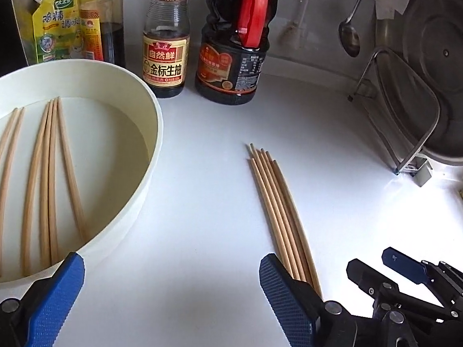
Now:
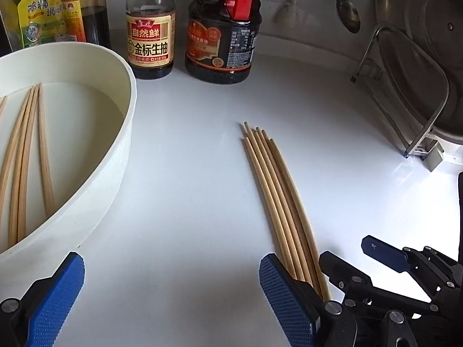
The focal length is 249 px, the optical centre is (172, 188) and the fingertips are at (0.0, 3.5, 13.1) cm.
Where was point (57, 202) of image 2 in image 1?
[87, 218]
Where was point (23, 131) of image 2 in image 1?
[46, 144]
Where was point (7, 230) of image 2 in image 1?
[38, 243]
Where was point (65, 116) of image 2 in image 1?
[86, 132]
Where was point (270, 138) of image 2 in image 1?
[273, 159]
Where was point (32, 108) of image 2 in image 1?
[52, 122]
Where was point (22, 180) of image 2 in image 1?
[50, 194]
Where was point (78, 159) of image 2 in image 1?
[103, 176]
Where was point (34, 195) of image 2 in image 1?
[63, 209]
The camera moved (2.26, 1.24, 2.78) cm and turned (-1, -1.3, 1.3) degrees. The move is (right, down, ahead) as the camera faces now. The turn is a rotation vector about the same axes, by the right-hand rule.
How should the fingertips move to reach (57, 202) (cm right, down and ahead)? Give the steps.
Match in image 1: (87, 218)
Lens distortion: too large to triangulate
Depth by eye ≈ 19.1 cm
Right of the camera ≈ -9.6 cm
Down from the camera ≈ 1.2 cm
Offset = (right, down, depth) − fingertips = (-9.6, 1.2, 19.1) − (0.0, 3.5, 13.1) = (-9.6, -2.3, 6.0) cm
Between the fingers? no
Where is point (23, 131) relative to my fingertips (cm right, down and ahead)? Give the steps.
Match in image 1: (46, 144)
Lens distortion: too large to triangulate
Depth by eye ≈ 22.9 cm
Right of the camera ≈ -16.0 cm
Down from the camera ≈ -6.1 cm
Offset = (right, down, depth) − fingertips = (-16.0, -6.1, 22.9) − (0.0, 3.5, 13.1) = (-16.0, -9.6, 9.8) cm
Between the fingers? no
